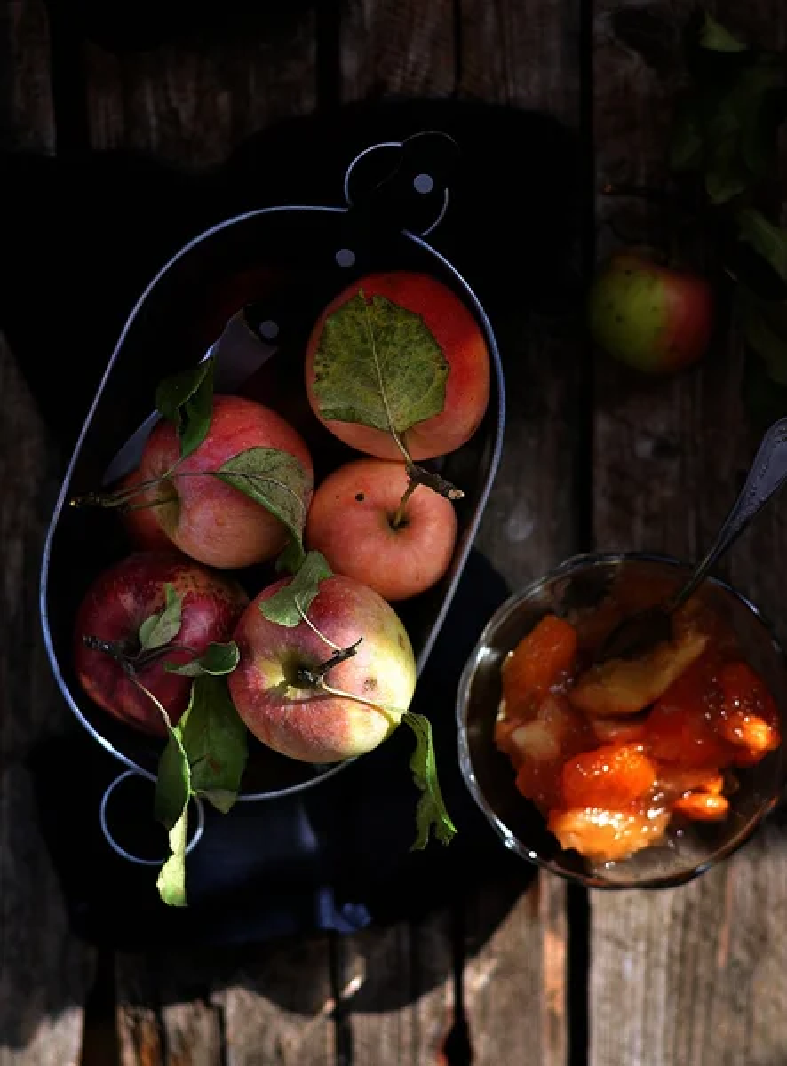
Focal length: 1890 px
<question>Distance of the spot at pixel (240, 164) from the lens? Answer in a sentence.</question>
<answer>I'd estimate 85.2 cm.</answer>
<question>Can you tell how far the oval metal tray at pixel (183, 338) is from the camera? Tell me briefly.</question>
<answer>Approximately 79.3 cm.</answer>
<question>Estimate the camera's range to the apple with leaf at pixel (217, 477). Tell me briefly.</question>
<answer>About 74.1 cm from the camera.</answer>
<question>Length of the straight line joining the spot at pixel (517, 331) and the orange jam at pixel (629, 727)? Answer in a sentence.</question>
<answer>I get 19.2 cm.</answer>
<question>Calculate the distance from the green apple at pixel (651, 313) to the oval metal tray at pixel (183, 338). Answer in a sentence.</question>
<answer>The distance is about 20.2 cm.</answer>
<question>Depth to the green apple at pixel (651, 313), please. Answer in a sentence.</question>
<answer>It's about 82.0 cm away.</answer>
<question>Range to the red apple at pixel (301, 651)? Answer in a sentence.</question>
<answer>That's 73.9 cm.</answer>
